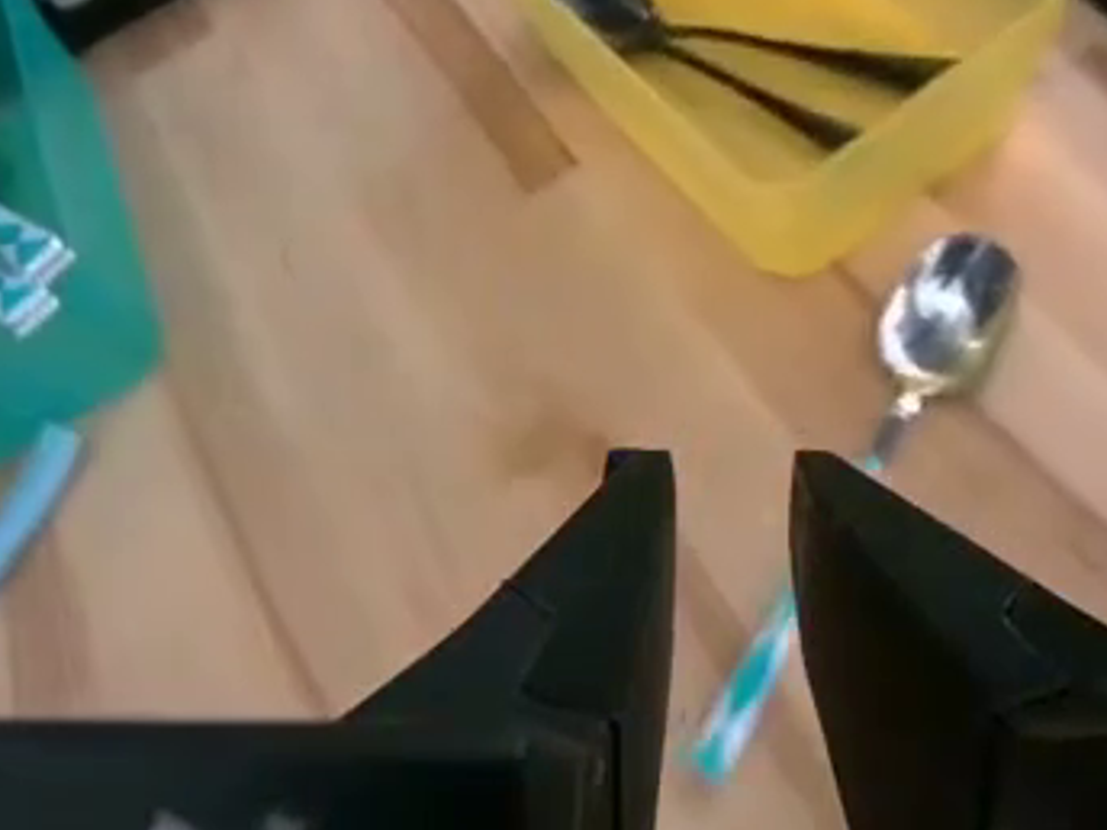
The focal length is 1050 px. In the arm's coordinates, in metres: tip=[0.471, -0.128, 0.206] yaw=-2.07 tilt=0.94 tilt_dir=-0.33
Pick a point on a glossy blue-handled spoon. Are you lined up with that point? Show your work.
Glossy blue-handled spoon: pixel (921, 368)
Spot straight below the gripper: (863, 791)
Offset right in the picture ≈ 0.030 m
Offset up in the picture ≈ 0.114 m
Picture right, in the arm's axes = (cos(yaw), sin(yaw)) = (cos(-2.07), sin(-2.07)) = (-0.479, -0.878)
Picture up, in the arm's axes = (-sin(yaw), cos(yaw)) = (0.878, -0.479)
Move = offset right × picture right + offset up × picture up = 0.030 × (-0.479, -0.878) + 0.114 × (0.878, -0.479) = (0.086, -0.081) m
Target = tip + move = (0.471, -0.128) + (0.086, -0.081) = (0.557, -0.209) m
Length of the move = √(0.086² + (-0.081)²) = 0.118 m
Lined up (within 0.02 m)? 0.118 ≥ 0.02, so no
